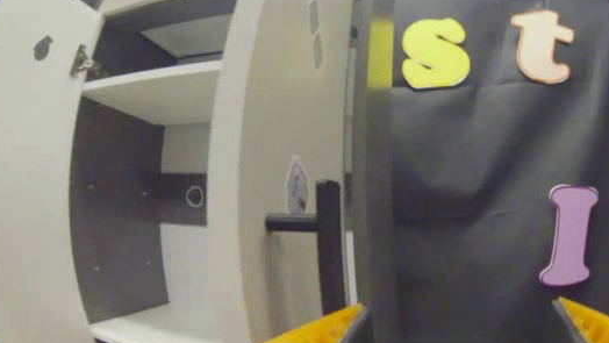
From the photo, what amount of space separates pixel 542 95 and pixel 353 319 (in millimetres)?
881

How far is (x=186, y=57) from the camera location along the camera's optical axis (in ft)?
2.597

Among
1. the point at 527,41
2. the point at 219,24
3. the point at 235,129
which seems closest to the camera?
the point at 235,129

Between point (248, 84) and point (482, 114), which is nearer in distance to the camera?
point (248, 84)

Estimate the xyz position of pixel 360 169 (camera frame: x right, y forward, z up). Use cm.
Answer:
(5.8, 38.0, 0.3)

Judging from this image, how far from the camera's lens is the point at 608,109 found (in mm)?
693

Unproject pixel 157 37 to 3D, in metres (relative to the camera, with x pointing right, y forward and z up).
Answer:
(-0.326, 0.678, 0.287)

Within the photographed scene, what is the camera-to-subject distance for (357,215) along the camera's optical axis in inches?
15.05

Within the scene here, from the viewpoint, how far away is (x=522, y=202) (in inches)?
29.67

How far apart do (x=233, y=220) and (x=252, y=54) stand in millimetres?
84

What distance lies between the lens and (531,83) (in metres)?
0.777

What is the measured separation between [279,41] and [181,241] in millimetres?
670

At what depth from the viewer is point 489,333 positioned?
74.4cm

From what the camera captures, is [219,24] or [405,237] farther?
[405,237]

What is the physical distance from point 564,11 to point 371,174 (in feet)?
2.939

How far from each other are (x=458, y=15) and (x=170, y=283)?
1.056m

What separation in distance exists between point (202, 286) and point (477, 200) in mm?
659

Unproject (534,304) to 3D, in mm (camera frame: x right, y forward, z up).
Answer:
(516, 713, -376)

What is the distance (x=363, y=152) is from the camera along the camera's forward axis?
1.257ft

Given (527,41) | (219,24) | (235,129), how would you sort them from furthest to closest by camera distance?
(527,41), (219,24), (235,129)

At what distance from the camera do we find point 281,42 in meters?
0.205

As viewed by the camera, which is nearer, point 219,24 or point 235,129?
point 235,129

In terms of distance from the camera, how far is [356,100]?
1.273ft
